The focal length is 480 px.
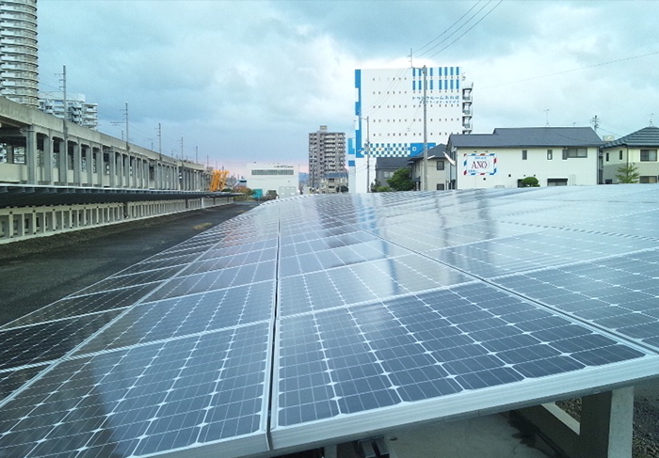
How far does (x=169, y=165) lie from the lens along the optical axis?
77.8 metres

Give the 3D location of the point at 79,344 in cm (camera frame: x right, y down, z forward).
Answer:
(-312, 144, 595)

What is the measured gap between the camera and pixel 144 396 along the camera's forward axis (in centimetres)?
399

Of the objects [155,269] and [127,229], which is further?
[127,229]

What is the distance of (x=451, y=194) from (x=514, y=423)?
739 inches

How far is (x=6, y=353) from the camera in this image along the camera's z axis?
20.2 feet

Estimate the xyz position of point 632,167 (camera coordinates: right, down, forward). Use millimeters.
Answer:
(32673, -6606, 51531)

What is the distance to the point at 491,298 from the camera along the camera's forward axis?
4.95m

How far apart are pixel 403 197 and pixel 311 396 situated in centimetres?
2746

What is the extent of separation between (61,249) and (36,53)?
56.9 meters

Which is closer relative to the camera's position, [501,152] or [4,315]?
[4,315]

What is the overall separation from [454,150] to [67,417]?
60914 millimetres

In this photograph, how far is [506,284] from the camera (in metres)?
5.37

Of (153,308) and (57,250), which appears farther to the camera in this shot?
(57,250)

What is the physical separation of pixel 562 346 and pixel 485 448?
14.3ft

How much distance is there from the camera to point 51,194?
72.3 ft

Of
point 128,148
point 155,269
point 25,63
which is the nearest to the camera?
point 155,269

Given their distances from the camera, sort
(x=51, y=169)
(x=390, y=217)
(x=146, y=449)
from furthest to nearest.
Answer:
(x=51, y=169), (x=390, y=217), (x=146, y=449)

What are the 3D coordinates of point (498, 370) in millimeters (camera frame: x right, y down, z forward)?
(1211, 1012, 3420)

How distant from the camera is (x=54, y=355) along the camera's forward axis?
566cm

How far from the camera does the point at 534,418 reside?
723 cm

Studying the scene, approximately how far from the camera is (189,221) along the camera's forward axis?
52.7 metres

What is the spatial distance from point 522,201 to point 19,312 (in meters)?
15.5
